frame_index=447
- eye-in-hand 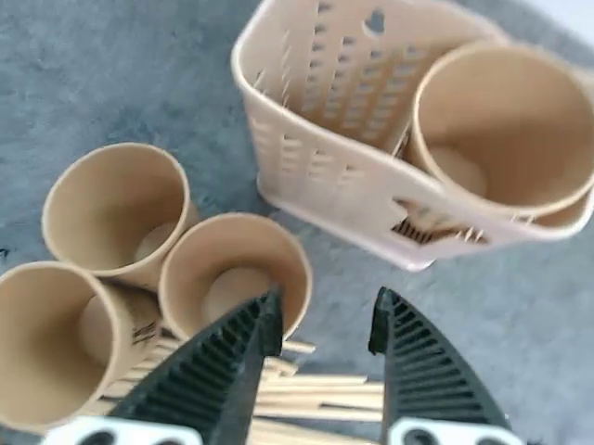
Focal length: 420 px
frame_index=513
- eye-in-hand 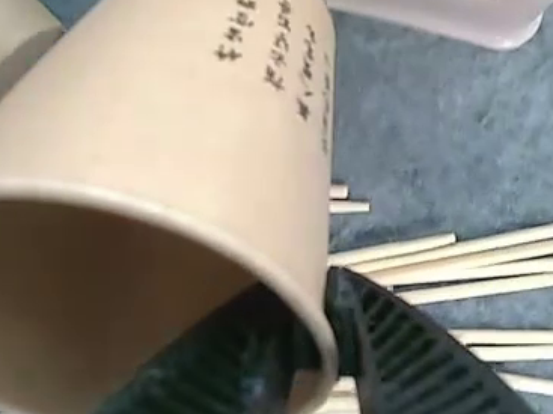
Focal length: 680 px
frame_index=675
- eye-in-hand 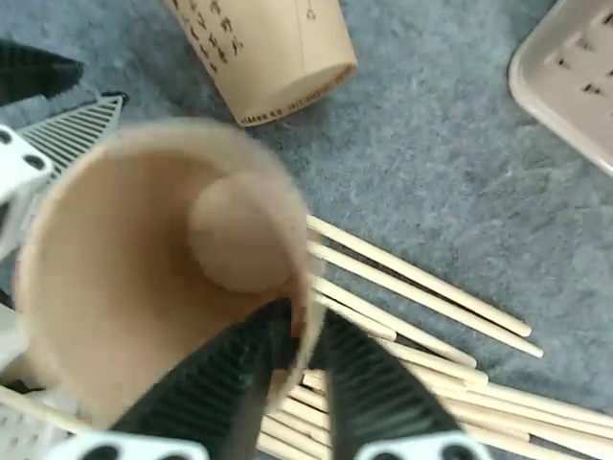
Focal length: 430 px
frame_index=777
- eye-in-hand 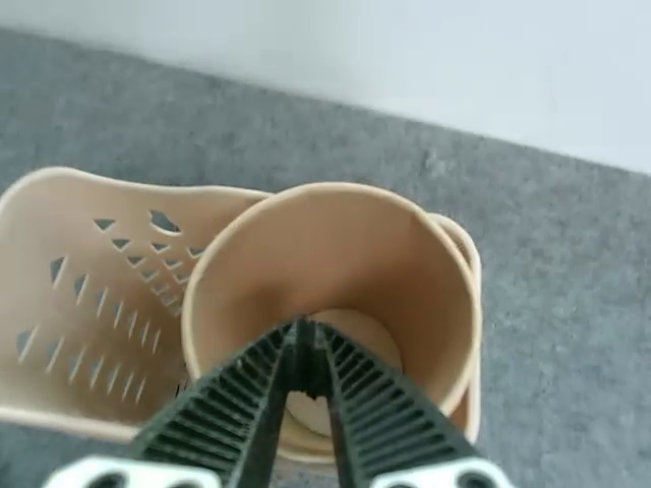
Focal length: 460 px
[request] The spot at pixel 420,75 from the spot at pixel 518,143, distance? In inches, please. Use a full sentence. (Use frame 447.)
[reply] The estimated distance from the spot at pixel 518,143 to the spot at pixel 420,75 is 2.3 inches.
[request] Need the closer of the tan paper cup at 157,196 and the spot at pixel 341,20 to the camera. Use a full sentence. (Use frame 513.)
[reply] For the tan paper cup at 157,196 versus the spot at pixel 341,20, closer to the camera is the tan paper cup at 157,196.
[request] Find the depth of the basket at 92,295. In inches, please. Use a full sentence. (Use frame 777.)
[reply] From the lens, the basket at 92,295 is about 7.5 inches away.
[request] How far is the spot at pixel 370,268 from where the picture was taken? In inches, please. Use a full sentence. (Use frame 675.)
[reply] The distance between the lens and the spot at pixel 370,268 is 7.6 inches.
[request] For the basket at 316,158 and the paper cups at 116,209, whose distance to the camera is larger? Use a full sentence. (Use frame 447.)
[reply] Of the basket at 316,158 and the paper cups at 116,209, the camera is farther from the paper cups.
